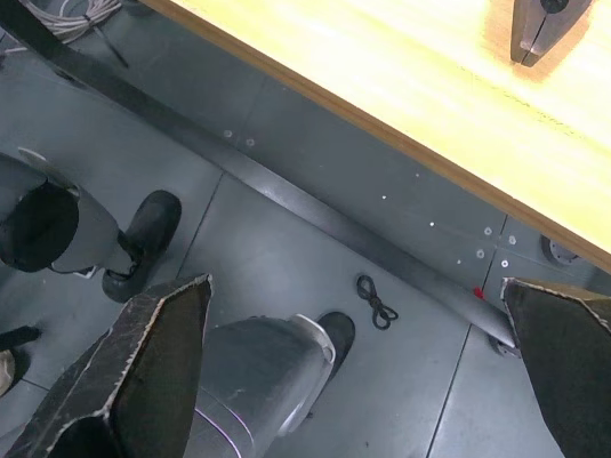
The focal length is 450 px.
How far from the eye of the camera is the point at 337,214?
2.413ft

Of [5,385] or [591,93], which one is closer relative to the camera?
[591,93]

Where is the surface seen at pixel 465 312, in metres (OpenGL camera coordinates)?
(0.240, -0.125, -0.666)

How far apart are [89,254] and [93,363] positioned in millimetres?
510

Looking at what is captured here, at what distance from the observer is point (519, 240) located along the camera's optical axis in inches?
29.70

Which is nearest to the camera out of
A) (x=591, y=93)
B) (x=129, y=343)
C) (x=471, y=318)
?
(x=129, y=343)

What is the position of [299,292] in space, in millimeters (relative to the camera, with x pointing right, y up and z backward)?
(-8, -106, -747)

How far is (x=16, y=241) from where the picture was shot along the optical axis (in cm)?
41.2

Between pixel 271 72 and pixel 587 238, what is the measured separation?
0.152m

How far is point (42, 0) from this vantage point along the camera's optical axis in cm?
91.6

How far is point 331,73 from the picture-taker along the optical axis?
0.190 m

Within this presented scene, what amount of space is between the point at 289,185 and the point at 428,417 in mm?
434

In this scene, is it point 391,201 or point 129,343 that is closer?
point 129,343

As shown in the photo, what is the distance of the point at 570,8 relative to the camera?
17.2 centimetres

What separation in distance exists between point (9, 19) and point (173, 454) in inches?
33.10

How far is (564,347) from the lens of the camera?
0.080 m

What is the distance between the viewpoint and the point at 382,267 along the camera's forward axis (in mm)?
734

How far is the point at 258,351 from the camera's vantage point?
0.265 metres

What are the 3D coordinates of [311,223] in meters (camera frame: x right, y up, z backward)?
(0.011, 0.009, -0.761)

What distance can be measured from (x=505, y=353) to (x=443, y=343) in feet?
0.332

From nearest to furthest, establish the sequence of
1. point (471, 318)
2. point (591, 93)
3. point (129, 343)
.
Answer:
point (129, 343) → point (591, 93) → point (471, 318)

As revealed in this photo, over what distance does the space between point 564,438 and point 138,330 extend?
77mm
